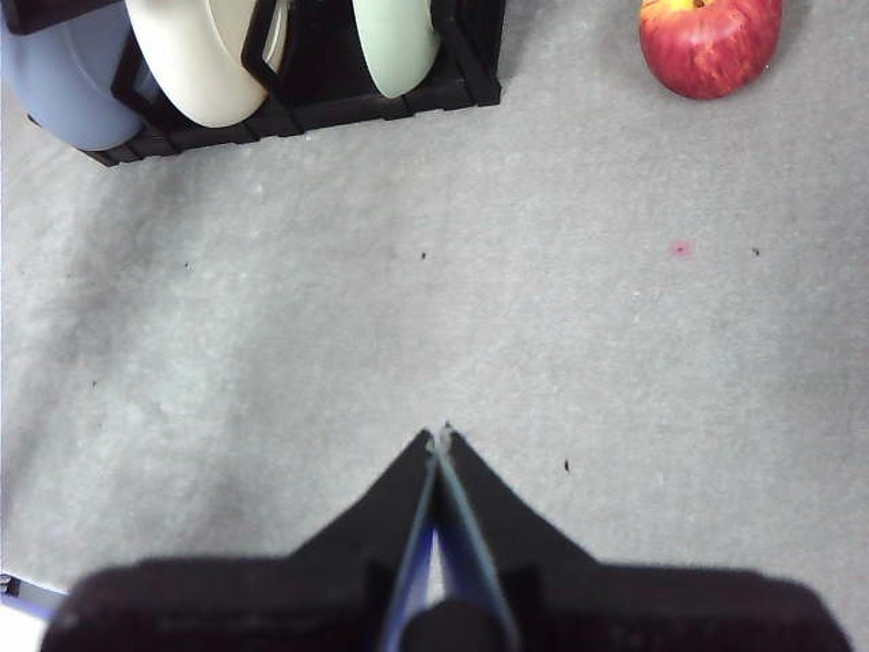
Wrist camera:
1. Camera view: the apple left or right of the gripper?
right
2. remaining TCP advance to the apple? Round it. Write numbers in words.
nine inches
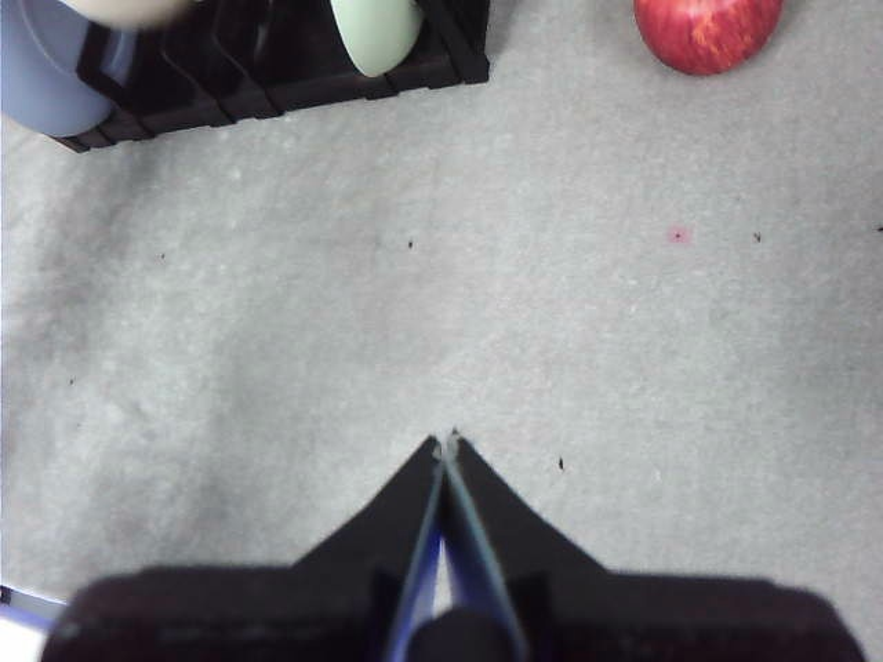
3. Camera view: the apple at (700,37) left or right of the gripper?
right
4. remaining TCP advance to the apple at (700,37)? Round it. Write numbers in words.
nine inches
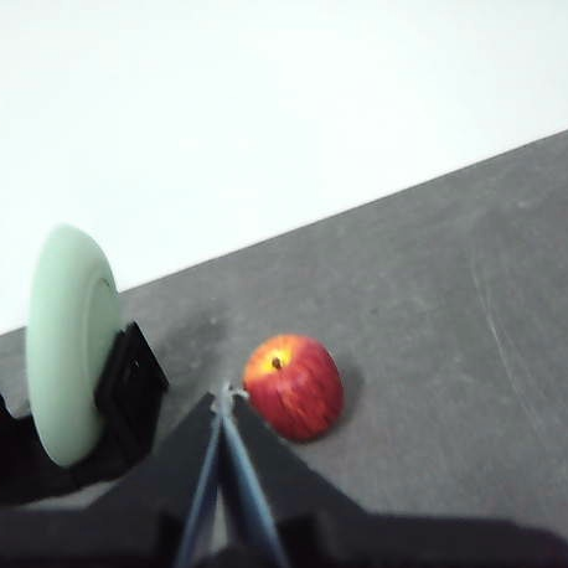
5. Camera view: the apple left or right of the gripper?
right
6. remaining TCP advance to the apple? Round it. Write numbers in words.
nine inches
